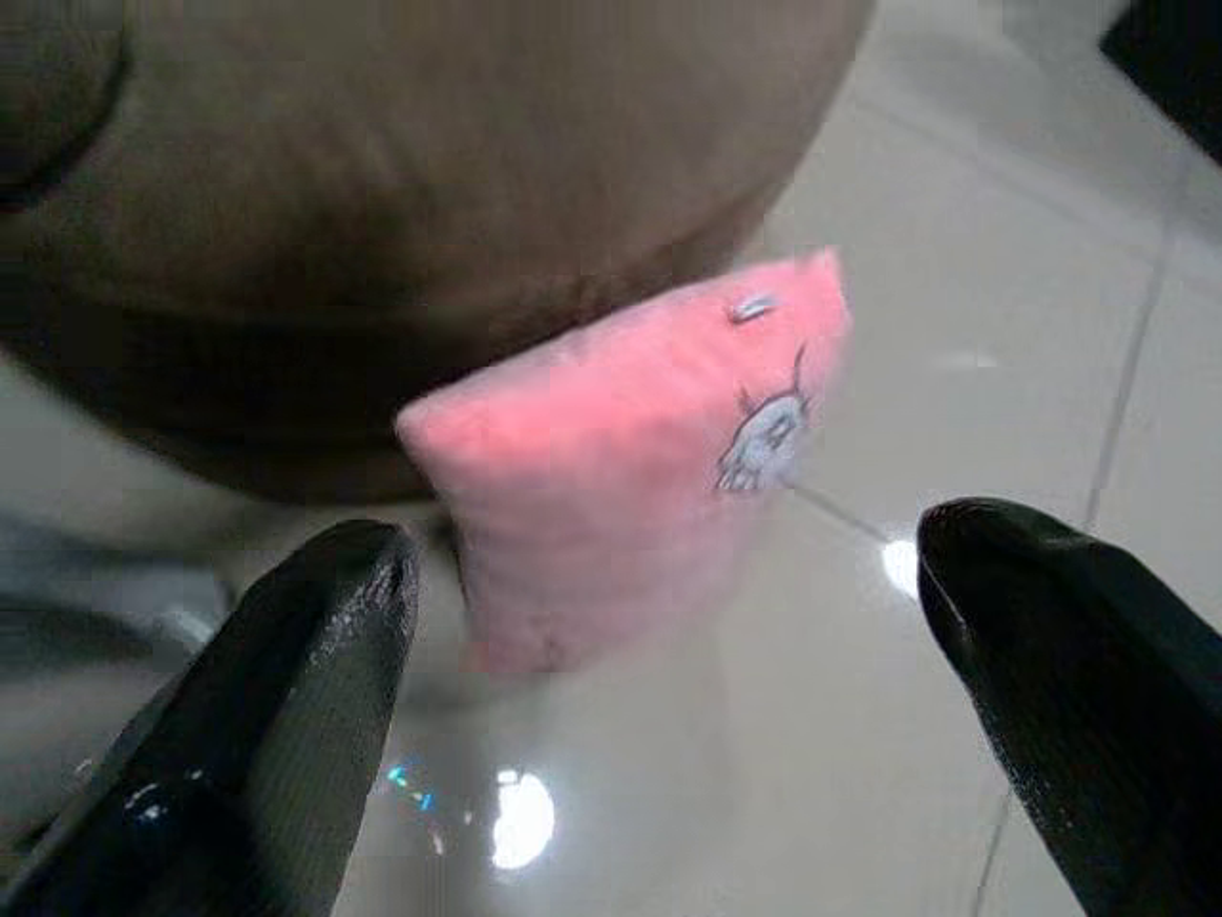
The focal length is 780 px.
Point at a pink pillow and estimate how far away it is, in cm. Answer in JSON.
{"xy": [604, 463], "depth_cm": 42.9}
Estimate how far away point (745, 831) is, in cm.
65.3
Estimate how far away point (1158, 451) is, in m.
0.901
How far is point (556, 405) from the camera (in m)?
0.418
